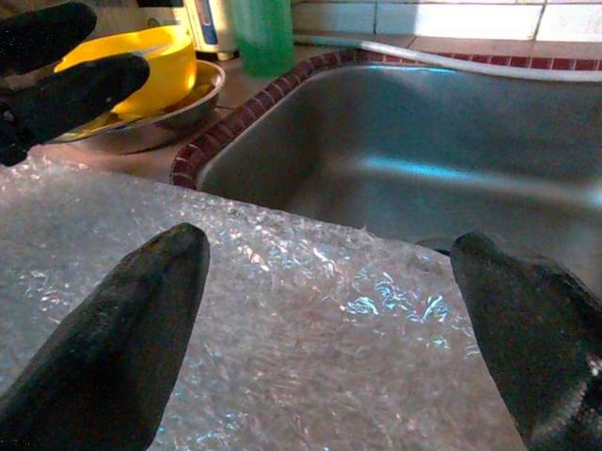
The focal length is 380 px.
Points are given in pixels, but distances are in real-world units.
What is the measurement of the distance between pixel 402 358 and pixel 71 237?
6.89 inches

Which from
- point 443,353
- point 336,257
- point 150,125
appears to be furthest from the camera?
point 150,125

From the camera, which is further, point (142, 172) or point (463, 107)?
point (463, 107)

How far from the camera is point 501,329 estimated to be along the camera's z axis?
0.079 metres

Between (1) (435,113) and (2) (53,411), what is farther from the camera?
(1) (435,113)

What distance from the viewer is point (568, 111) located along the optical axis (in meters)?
0.384

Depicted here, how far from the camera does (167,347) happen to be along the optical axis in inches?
2.95

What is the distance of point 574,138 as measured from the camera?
0.397m

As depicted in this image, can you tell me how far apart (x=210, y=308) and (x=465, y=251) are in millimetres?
102

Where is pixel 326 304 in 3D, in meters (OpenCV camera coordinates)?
(0.011, 0.032, 0.148)

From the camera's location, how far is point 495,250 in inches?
3.29

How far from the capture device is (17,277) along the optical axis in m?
0.183

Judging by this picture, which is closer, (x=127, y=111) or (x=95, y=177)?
(x=95, y=177)

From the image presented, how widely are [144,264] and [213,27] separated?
1.318ft

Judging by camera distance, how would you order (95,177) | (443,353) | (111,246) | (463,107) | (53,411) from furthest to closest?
1. (463,107)
2. (95,177)
3. (111,246)
4. (443,353)
5. (53,411)

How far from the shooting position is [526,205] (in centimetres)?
44.1

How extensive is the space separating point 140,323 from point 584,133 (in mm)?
468

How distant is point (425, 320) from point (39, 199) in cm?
23.3

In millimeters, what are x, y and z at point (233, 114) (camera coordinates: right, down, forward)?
(-59, -96, 344)

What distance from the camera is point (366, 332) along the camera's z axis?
0.137 metres

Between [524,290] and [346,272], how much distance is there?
0.090m

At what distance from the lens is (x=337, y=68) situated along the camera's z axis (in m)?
0.453

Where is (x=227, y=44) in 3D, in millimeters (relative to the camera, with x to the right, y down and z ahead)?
(-78, -191, 414)
